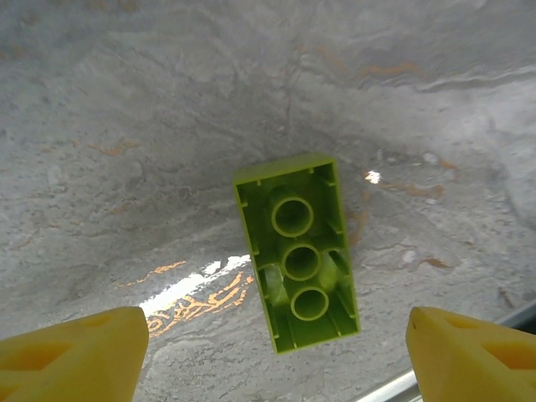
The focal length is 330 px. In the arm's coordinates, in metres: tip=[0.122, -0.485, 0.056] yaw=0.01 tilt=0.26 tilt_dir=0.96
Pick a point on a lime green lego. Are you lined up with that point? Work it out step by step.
Lime green lego: at (297, 250)
Spot straight below the gripper: (268, 293)
Gap right in the image ≈ 0.011 m
Gap up in the image ≈ 0.013 m
Image right, in the arm's axes = (cos(yaw), sin(yaw)) = (cos(0.01), sin(0.01)) = (1.000, 0.010)
Image up, in the arm's axes = (-sin(yaw), cos(yaw)) = (-0.010, 1.000)
Move = gap right × image right + gap up × image up = 0.011 × (1.000, 0.010) + 0.013 × (-0.010, 1.000) = (0.011, 0.013) m
Target = tip + move = (0.122, -0.485) + (0.011, 0.013) = (0.133, -0.472) m
Length of the move = √(0.011² + 0.013²) = 0.017 m
Lined up (within 0.02 m)? 0.017 < 0.02, so yes
